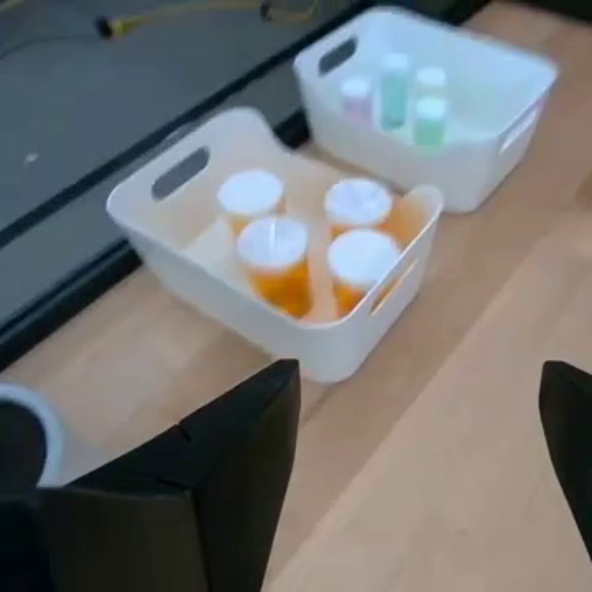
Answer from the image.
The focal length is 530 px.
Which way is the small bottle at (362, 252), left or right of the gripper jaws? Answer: Should be left.
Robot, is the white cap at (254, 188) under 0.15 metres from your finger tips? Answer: No.
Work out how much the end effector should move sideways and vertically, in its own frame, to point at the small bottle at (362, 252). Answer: Move the gripper 1.5 centimetres left and 3.0 centimetres down.
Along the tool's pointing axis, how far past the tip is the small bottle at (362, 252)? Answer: Around 22.9 centimetres forward.
